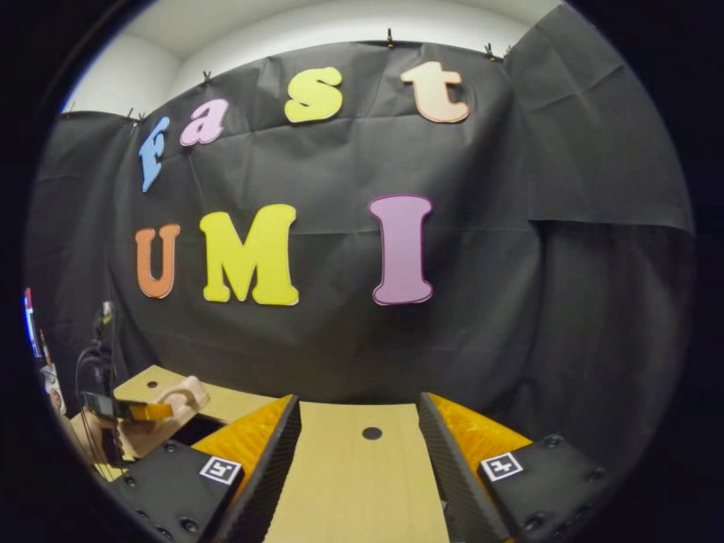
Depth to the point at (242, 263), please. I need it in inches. The point at (242, 263) sits about 31.0 in away.
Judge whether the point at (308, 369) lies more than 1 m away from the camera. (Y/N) N
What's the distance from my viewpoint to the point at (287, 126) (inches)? Roughly 30.3 in from the viewpoint.
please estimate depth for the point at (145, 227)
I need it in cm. Approximately 87.3 cm.
